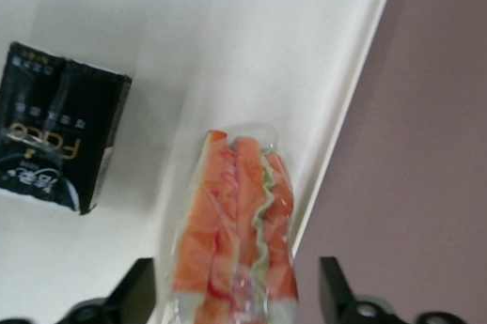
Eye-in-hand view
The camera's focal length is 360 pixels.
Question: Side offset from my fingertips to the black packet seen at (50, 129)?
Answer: left: 9.0 centimetres

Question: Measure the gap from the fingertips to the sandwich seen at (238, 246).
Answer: roughly 0.9 centimetres

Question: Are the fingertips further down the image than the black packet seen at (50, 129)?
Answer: yes

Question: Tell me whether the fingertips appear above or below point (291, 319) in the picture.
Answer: above

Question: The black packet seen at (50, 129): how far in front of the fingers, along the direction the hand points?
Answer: roughly 2.2 centimetres

